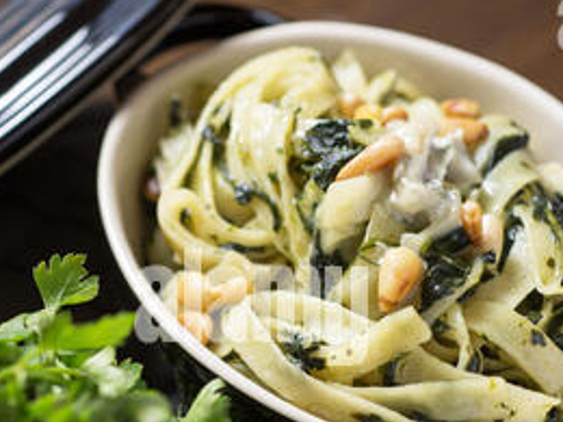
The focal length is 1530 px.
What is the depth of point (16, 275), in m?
0.373
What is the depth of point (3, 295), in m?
0.368
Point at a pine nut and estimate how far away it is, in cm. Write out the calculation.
Position in the image: (373, 159)
Edge pixels: (336, 178), (401, 141)
Size in the image = sqrt((401 - 336)^2 + (178 - 141)^2) = 75 px
Actual size ≈ 1.6 cm
Distance from the camera = focal length * actual size / size in the image = 1530 * 1.6 / 75 = 32.6 cm
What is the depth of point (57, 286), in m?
0.277
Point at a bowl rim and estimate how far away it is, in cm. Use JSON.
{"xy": [302, 416], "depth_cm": 30.4}
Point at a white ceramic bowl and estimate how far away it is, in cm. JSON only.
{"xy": [436, 83], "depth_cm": 38.7}
